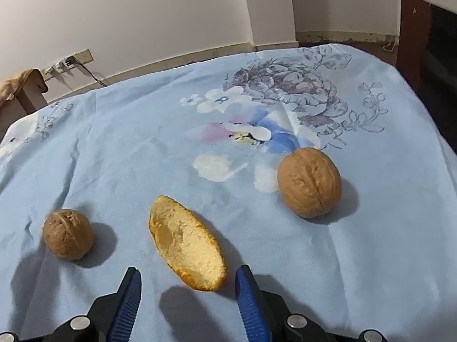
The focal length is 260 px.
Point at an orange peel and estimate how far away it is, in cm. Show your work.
Pixel: (187, 246)
Edges: (165, 262), (207, 227)
Span in pixels = √((207 - 165)² + (262 - 227)²) = 55 px
Physical span ≈ 2.8 cm
Distance from the camera = focal length × physical span / span in pixels = 260 × 2.8 / 55 = 13.2 cm
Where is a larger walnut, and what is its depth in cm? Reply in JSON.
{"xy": [310, 182], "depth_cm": 12.2}
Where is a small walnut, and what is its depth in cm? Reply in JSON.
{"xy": [68, 234], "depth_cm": 14.7}
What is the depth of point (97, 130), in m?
0.26
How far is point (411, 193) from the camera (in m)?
0.13
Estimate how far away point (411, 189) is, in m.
0.13
